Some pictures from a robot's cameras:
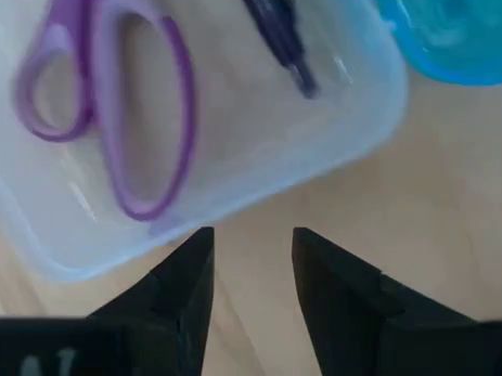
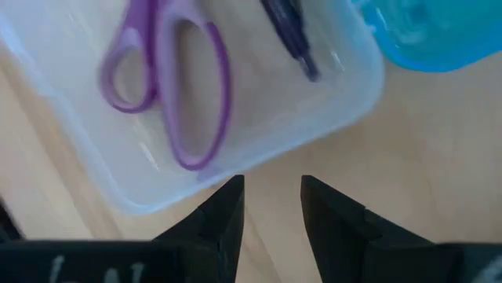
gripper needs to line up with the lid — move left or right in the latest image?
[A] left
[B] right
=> [B]
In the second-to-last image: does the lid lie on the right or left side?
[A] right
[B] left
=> [A]
